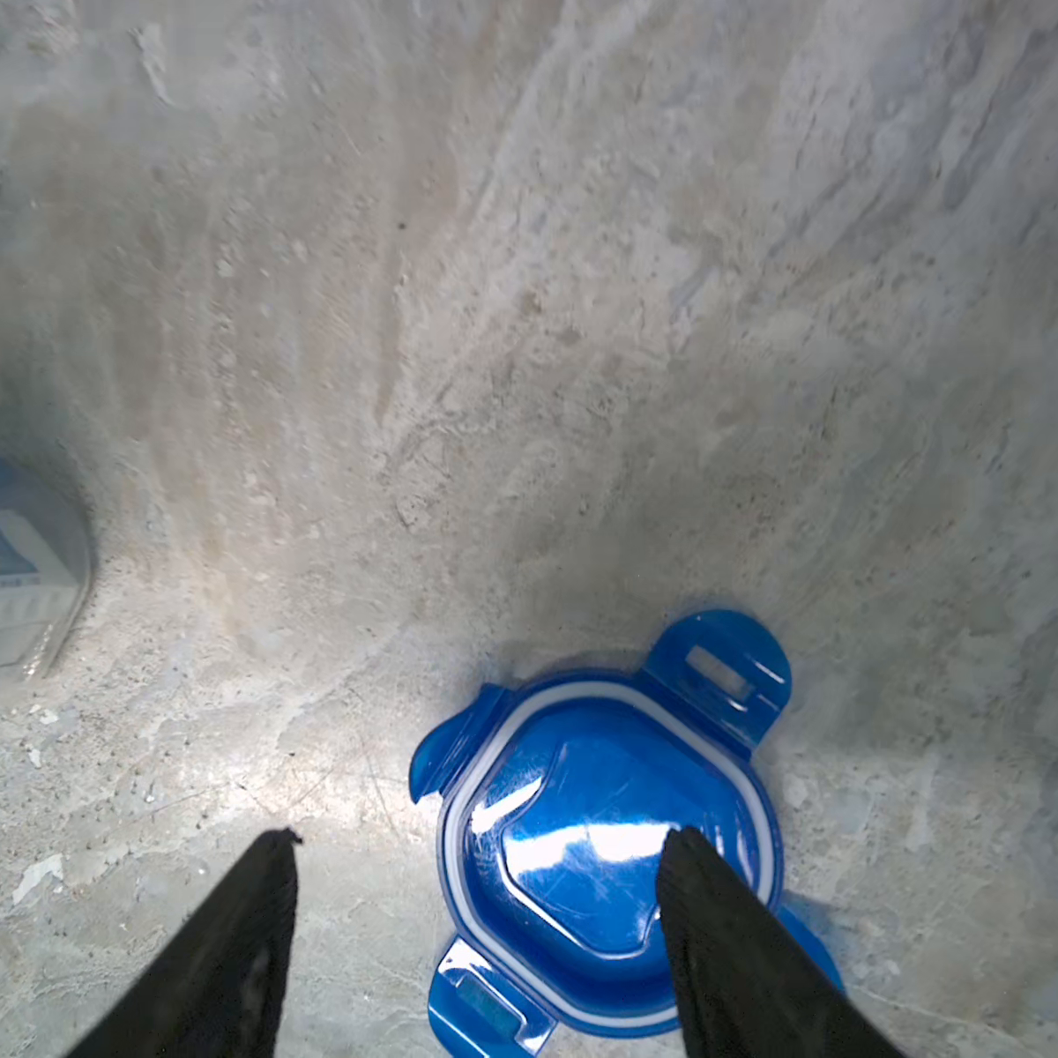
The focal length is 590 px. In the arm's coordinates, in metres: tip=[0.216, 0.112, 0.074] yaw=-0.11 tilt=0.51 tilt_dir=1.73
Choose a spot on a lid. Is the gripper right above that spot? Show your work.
Lid: pixel (582, 762)
Spot straight below the gripper: (501, 744)
Offset right in the image: about 0.019 m
Offset up in the image: about -0.002 m
Image right, in the arm's axes = (cos(yaw), sin(yaw)) = (cos(-0.11), sin(-0.11)) = (0.994, -0.110)
Image up, in the arm's axes = (-sin(yaw), cos(yaw)) = (0.110, 0.994)
Move = offset right * image right + offset up * image up = 0.019 * (0.994, -0.110) + (-0.002) * (0.110, 0.994) = (0.019, -0.004) m
Target = tip + move = (0.216, 0.112) + (0.019, -0.004) = (0.235, 0.108) m
Distance to move = sqrt(0.019^2 + (-0.004)^2) = 0.019 m
Lined up (within 0.02 m)? 0.019 < 0.02, so yes
